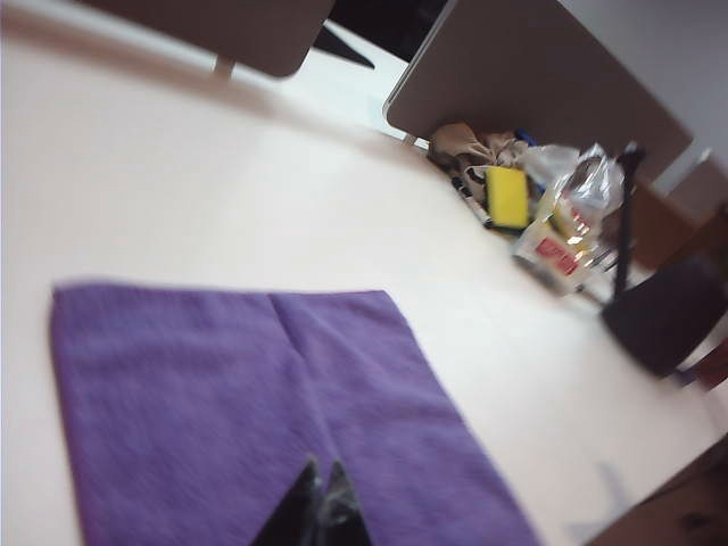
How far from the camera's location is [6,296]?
0.28 metres

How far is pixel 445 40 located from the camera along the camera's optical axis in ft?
2.81

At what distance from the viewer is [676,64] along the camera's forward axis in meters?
2.03

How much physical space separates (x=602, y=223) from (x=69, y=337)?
2.883ft

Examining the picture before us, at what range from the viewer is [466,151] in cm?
95.6

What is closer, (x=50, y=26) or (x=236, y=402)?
(x=236, y=402)

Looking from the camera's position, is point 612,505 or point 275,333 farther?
point 612,505

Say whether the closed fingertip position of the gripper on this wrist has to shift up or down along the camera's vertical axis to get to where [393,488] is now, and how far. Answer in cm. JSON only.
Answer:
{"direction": "down", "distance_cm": 10.3}

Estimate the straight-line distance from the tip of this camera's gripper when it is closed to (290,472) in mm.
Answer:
223

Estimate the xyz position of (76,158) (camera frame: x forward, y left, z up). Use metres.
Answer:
(0.400, 0.229, 0.089)

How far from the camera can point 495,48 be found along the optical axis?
0.91 m

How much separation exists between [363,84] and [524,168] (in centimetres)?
42.3

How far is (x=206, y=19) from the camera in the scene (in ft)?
2.08

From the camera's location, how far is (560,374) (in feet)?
2.05

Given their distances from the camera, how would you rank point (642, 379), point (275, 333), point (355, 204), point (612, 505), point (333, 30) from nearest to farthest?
point (275, 333) < point (612, 505) < point (355, 204) < point (642, 379) < point (333, 30)

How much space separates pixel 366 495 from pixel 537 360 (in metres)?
0.36

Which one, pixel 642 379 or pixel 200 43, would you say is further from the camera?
pixel 642 379

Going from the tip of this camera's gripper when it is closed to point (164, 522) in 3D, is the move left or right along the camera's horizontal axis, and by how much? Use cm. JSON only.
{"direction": "left", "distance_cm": 8.8}

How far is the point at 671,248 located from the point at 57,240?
1.57 m

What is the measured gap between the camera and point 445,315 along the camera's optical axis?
562 mm

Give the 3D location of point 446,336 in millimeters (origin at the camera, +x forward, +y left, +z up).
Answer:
(531, -75, -64)

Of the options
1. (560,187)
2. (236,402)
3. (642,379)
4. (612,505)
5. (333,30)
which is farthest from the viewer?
(333,30)

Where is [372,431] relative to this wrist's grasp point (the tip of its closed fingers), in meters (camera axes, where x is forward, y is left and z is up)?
(0.270, -0.008, -0.073)

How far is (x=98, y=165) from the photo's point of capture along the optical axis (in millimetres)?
409

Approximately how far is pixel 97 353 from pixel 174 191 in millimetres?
197

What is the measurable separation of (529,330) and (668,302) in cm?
29.9

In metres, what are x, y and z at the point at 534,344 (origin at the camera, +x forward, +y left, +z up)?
(0.647, -0.200, -0.087)
